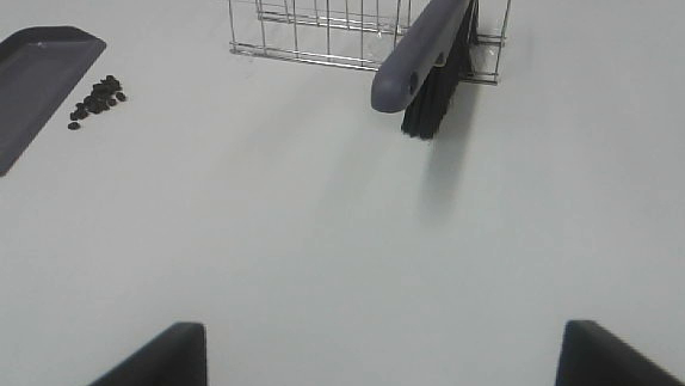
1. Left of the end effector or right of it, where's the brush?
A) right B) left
A
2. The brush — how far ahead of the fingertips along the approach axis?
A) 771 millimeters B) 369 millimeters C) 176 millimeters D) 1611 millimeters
B
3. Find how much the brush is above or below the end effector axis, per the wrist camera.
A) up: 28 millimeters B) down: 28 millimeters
A
